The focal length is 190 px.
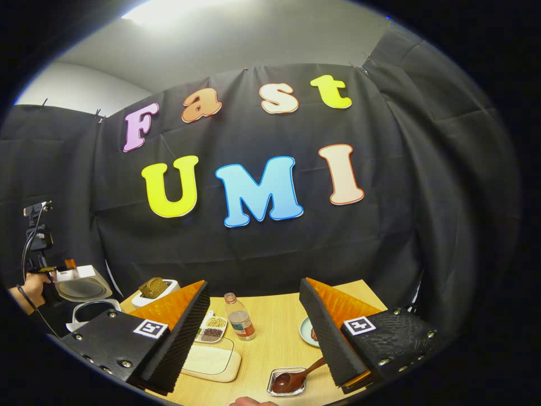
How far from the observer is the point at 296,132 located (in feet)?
2.476

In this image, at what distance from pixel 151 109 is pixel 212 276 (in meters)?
1.098

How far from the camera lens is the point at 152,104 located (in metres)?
0.748

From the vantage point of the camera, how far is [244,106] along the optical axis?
759mm

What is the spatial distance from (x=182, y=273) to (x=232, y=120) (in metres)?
0.865

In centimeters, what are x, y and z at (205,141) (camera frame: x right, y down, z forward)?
(-29.2, -32.6, 75.3)

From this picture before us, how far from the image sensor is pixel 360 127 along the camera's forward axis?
29.23 inches

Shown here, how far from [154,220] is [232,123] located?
64.5 cm

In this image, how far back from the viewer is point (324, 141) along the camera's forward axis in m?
0.751

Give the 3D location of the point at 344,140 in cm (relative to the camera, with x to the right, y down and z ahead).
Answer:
(35.0, -32.6, 74.8)

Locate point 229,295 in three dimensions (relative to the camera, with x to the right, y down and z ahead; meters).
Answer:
(-0.097, 0.262, 0.391)

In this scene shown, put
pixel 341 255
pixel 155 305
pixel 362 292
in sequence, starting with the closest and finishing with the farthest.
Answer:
pixel 155 305
pixel 362 292
pixel 341 255

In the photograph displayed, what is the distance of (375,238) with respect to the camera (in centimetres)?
71.6

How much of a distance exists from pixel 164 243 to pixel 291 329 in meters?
0.692

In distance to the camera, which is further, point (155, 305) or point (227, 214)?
point (227, 214)

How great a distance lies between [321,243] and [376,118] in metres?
0.768

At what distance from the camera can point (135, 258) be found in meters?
0.727

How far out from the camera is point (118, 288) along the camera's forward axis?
2.143ft

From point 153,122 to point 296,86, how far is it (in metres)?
0.805

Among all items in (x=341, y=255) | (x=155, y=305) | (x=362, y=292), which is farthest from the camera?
(x=341, y=255)

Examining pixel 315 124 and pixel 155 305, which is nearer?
pixel 155 305

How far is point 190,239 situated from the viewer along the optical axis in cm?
74.3

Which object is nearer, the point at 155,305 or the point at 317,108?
the point at 155,305
